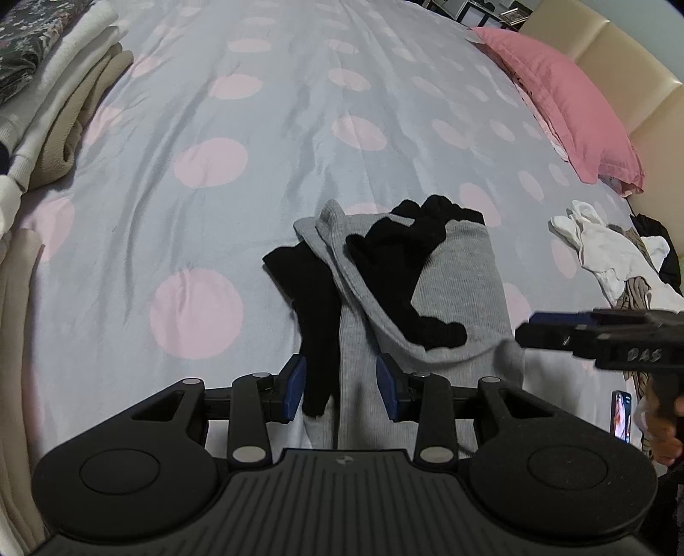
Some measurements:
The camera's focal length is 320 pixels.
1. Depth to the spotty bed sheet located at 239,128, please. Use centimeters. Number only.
30.3
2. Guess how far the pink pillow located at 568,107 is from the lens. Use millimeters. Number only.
649
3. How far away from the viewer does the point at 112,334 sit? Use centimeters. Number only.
18.5
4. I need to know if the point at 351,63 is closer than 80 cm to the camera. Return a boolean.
True
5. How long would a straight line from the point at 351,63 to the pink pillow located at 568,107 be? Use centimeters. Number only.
68.9
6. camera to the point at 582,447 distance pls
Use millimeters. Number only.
49
